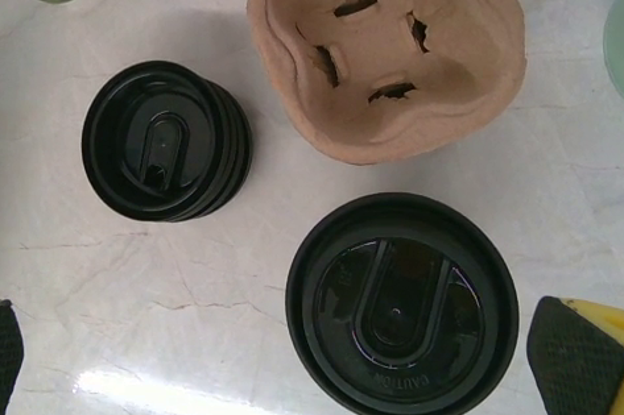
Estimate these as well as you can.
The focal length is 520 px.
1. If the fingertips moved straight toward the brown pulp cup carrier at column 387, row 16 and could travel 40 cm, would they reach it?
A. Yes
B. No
A
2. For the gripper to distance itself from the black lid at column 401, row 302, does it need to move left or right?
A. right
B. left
B
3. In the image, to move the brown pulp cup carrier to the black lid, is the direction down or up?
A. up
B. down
B
